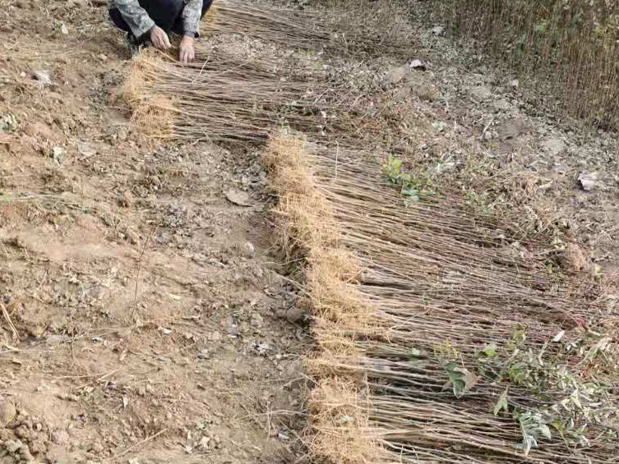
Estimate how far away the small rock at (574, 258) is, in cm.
365.0
